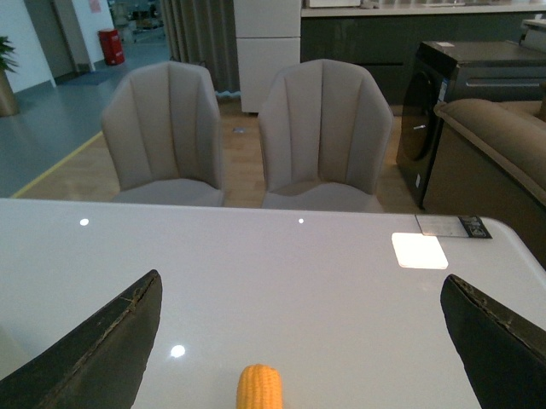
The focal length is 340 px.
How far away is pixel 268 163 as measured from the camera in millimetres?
1192

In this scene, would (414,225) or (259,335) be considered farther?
(414,225)

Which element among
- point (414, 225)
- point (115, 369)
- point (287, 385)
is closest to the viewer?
point (115, 369)

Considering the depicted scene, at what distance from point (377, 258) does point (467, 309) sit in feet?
1.850

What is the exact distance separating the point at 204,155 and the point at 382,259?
0.807 meters

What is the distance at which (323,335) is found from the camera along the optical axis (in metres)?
0.491

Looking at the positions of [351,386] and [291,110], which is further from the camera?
[291,110]

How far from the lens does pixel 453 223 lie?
716 mm

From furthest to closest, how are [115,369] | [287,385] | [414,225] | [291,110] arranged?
[291,110], [414,225], [287,385], [115,369]

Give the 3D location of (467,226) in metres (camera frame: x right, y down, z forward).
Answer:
(0.405, 0.037, 0.702)

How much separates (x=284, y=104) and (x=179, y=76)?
14.36 inches

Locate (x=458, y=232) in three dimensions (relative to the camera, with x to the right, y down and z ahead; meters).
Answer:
(0.379, 0.048, 0.690)

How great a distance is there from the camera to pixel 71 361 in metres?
0.065

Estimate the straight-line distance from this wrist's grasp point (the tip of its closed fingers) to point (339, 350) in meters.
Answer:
0.416

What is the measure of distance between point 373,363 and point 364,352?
0.018m

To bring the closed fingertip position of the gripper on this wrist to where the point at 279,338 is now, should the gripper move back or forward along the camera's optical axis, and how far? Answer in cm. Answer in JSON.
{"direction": "forward", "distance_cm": 38.6}

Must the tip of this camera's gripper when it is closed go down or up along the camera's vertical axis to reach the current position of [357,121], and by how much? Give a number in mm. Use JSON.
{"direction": "up", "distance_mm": 312}

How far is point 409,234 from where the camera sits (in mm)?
688

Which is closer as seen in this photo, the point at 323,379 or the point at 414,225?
the point at 323,379

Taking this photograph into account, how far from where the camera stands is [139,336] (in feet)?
0.279

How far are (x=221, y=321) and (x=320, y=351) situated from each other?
0.501 ft

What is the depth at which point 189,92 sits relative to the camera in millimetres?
1139

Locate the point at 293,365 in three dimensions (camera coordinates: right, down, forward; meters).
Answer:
(0.026, 0.209, 0.448)

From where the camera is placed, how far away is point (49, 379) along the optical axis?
0.061 metres

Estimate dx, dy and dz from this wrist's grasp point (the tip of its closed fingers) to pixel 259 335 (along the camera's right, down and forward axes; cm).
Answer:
(-2.7, 16.1, 39.1)

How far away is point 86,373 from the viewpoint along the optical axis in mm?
65

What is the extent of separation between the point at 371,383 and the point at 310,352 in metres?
0.087
